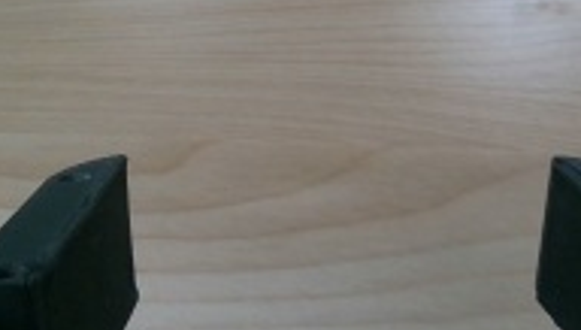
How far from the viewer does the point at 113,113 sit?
22.4 centimetres

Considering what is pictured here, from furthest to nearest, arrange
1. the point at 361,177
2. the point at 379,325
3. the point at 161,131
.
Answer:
the point at 161,131 → the point at 361,177 → the point at 379,325

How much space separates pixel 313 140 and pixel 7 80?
124 millimetres

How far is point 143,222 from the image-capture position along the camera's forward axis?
0.19 metres

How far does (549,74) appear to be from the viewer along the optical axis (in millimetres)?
199

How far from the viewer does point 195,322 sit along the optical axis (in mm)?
169

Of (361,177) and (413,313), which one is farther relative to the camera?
(361,177)

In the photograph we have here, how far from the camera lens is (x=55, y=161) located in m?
0.21

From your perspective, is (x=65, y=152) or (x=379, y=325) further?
(x=65, y=152)

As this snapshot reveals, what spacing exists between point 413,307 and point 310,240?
0.108 feet

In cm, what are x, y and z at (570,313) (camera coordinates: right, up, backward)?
(3.8, -2.0, -9.0)

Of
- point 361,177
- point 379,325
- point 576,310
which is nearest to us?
point 576,310

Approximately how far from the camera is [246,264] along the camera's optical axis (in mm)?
177

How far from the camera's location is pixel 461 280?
0.535 feet

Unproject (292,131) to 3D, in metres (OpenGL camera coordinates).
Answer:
(0.000, 0.010, -0.204)

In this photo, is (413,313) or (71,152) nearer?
(413,313)

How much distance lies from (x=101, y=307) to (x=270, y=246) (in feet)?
0.32

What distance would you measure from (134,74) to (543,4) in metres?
0.14

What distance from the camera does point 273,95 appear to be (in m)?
0.21

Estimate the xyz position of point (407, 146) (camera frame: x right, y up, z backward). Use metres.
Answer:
(0.034, 0.005, -0.192)

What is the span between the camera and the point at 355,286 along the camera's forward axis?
16.7cm

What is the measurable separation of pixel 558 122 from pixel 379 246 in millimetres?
64

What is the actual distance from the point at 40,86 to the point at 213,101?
6.9 cm
